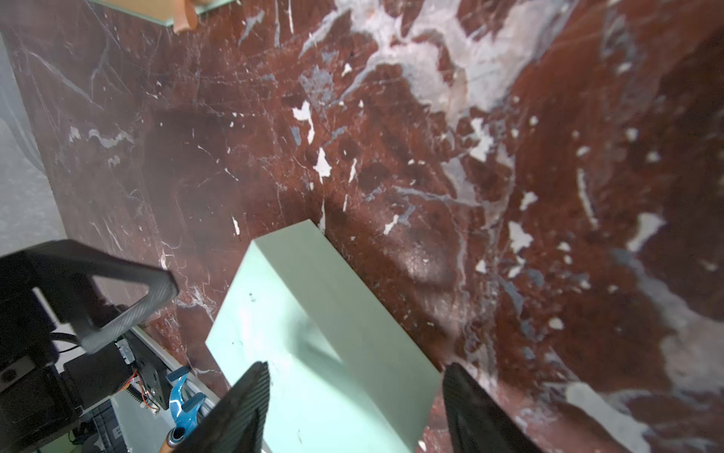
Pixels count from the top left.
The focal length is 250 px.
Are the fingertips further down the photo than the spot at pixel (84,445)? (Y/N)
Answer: N
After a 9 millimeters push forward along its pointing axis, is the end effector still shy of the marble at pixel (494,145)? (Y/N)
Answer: Y
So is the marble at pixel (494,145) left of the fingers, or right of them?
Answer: Right
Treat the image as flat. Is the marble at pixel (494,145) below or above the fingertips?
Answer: Above
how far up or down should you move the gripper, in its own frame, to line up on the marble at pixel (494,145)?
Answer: 73 millimeters up
